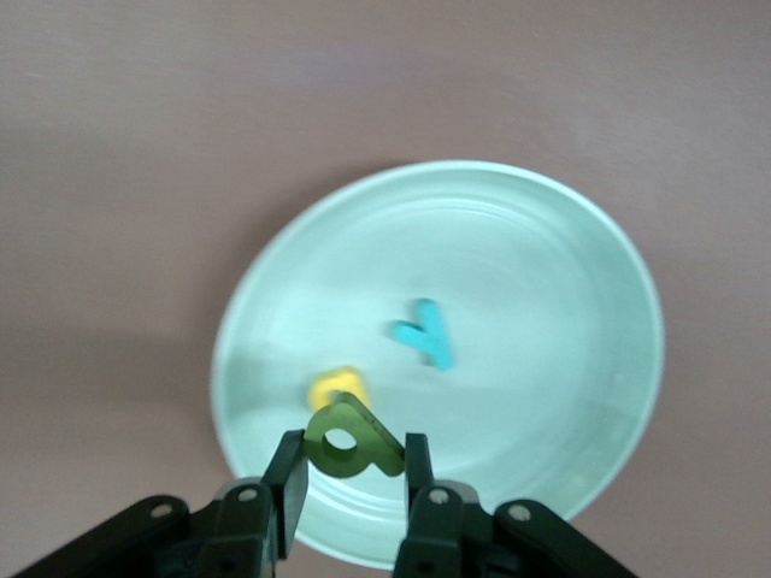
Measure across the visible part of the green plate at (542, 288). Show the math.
Real size ≈ 18.9 cm
Edges: (232, 301), (662, 359)
Size in pixels = √((662 − 232)² + (359 − 301)²) = 434 px
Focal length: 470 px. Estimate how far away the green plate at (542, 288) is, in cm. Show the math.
Distance = focal length × real size ÷ size in pixels = 470 × 18.9 ÷ 434 = 20.5 cm
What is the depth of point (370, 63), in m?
0.185
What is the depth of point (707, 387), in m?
0.254
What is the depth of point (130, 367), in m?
0.209
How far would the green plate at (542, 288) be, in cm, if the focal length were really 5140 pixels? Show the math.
Distance = focal length × real size ÷ size in pixels = 5140 × 18.9 ÷ 434 = 223.8 cm
